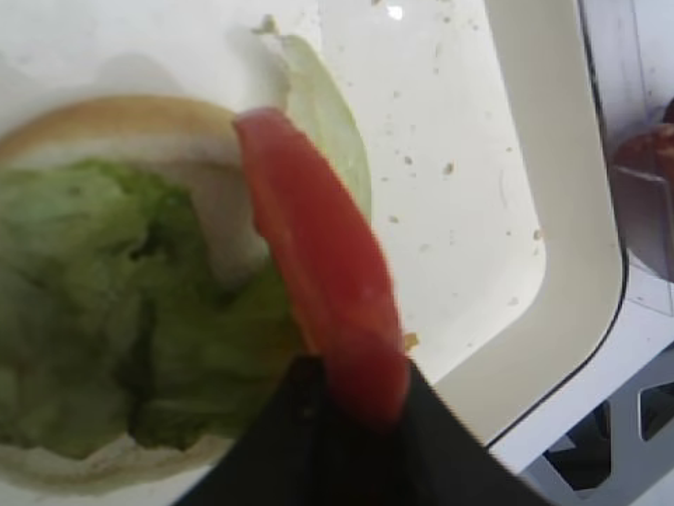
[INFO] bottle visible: NO
